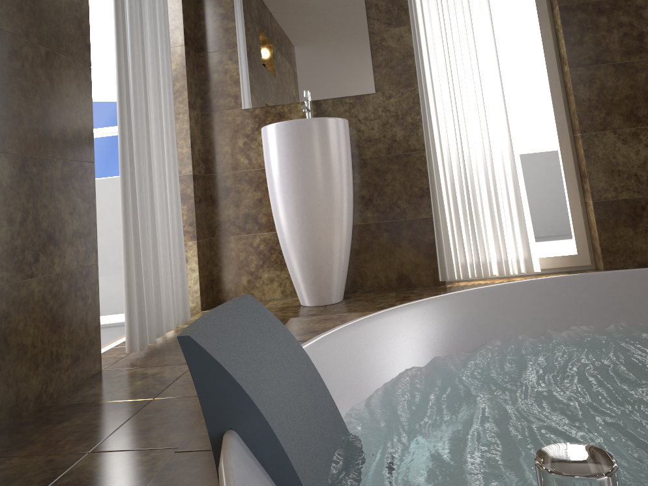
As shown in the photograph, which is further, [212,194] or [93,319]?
[212,194]

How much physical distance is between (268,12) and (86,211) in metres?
1.72

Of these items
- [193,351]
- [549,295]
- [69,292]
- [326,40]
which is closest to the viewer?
[193,351]

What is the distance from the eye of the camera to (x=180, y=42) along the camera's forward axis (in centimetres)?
297

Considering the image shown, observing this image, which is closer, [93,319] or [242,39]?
[93,319]

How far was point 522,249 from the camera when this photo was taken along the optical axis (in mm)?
2976

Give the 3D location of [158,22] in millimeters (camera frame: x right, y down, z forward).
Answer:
(-795, -1036, 2541)

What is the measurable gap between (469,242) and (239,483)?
2.50 metres

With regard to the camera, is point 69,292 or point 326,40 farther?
point 326,40

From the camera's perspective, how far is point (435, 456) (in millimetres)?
956

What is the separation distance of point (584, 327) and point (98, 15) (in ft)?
9.13

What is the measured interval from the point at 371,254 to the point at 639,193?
56.0 inches

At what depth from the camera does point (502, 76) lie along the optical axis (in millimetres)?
2959

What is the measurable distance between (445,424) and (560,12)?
2.62 meters

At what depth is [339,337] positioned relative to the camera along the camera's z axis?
1.32m

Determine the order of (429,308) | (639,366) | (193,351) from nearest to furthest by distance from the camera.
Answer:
(193,351), (639,366), (429,308)

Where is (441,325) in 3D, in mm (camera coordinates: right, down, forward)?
(301, 204, 1540)

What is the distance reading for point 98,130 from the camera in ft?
9.78

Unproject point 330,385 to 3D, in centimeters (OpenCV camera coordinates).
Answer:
(1, 27, 119)

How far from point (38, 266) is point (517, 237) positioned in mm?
2272

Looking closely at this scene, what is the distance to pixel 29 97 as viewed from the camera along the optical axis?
165cm

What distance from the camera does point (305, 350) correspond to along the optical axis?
3.95 ft

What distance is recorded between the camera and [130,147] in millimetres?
2185
